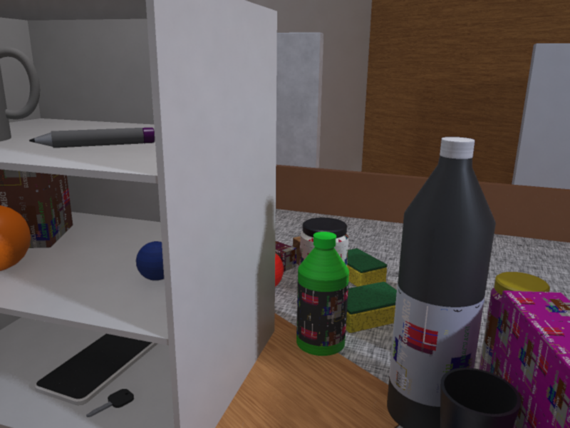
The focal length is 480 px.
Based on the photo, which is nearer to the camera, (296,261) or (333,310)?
(333,310)

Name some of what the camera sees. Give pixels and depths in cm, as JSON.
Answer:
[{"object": "sponge", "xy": [370, 307], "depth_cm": 71.9}, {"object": "bottle", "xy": [322, 299], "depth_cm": 63.1}]

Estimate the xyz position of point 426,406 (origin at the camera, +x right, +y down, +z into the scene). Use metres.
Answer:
(0.148, 0.201, 0.506)

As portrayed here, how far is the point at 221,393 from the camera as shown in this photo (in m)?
0.532

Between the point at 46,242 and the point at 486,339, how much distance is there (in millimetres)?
563

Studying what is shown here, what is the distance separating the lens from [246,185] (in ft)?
1.783

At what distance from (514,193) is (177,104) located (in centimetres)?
95.6

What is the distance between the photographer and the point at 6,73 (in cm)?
66.5

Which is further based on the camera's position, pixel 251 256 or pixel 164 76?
pixel 251 256

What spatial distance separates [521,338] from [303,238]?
0.416 m

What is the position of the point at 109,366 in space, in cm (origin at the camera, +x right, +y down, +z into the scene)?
(-22.0, 19.0, 60.4)

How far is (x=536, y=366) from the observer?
1.359ft

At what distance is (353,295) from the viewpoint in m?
0.753

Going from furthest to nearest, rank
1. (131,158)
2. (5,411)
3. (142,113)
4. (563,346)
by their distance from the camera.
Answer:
1. (142,113)
2. (5,411)
3. (131,158)
4. (563,346)

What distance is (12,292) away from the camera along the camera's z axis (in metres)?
0.497

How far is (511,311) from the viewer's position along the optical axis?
465 mm

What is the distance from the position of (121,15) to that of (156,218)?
28.1 cm

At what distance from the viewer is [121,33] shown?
65.3 cm
